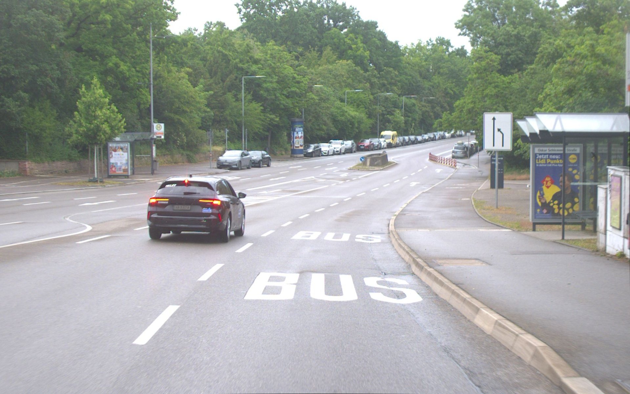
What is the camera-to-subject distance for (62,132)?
7118 centimetres

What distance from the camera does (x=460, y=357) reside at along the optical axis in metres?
9.51

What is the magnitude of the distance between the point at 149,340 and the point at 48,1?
6575cm

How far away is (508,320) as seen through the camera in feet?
35.0

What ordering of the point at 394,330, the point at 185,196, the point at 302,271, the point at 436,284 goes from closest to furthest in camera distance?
the point at 394,330, the point at 436,284, the point at 302,271, the point at 185,196

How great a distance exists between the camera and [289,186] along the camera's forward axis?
66115 mm

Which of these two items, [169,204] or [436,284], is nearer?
[436,284]

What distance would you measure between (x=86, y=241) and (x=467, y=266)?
8877 mm

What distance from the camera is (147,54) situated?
257 feet

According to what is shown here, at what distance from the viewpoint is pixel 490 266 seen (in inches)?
673

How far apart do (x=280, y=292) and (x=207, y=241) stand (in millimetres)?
9721

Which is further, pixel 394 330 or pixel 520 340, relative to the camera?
pixel 394 330

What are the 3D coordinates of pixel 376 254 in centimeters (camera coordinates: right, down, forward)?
(127, 122, 2252)

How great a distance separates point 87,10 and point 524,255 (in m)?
61.3

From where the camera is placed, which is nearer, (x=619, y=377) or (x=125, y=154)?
(x=619, y=377)

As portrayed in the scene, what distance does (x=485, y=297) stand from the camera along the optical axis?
12900 millimetres

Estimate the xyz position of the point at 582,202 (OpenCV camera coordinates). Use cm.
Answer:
(699, 25, 2915)

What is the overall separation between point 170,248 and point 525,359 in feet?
43.0

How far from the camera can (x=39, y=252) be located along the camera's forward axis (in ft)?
62.5

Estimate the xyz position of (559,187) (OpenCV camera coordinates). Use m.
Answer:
(6.41, -0.13, 29.17)

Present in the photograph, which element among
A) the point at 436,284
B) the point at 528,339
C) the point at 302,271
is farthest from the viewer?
the point at 302,271

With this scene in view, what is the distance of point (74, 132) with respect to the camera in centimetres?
7448

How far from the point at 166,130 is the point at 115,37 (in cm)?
733
